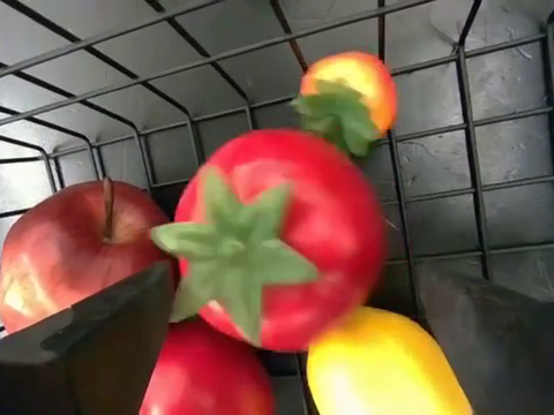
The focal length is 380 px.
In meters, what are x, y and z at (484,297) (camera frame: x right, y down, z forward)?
(0.044, 0.019, 0.081)

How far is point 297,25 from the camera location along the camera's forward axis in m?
0.15

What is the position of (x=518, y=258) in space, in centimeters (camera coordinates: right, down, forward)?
(9.4, 2.0, 14.7)

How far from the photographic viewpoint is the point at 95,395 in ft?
0.21

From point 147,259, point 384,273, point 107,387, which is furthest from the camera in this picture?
point 384,273

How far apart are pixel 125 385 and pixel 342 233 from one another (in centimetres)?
6.5

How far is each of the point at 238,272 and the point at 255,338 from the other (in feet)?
0.06

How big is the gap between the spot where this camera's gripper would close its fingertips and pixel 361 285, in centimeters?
2.0

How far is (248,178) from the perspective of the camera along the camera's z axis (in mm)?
108

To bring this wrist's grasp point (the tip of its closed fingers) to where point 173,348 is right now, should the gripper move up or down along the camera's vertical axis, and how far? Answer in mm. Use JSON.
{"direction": "down", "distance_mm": 32}

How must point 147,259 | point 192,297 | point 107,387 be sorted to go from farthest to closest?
point 147,259
point 192,297
point 107,387

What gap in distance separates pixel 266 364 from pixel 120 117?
13.5cm

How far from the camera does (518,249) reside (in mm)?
145

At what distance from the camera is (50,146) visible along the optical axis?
189 millimetres

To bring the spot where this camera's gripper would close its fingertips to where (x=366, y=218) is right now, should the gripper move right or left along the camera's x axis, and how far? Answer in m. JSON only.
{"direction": "right", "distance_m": 0.020}

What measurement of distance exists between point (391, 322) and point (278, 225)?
61mm

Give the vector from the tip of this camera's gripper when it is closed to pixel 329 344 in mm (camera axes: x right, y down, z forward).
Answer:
(12, 28, 21)

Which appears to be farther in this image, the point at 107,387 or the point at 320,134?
the point at 320,134

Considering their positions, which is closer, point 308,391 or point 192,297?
point 192,297

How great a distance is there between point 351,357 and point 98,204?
104mm

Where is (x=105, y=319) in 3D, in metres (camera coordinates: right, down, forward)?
(-0.032, 0.021, 0.068)

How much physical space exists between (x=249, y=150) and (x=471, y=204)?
93mm

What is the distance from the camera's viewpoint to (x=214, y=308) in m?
0.11

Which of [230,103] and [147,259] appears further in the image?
[230,103]

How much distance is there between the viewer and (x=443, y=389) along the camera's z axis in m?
0.12

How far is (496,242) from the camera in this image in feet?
0.49

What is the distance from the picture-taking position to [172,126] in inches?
6.68
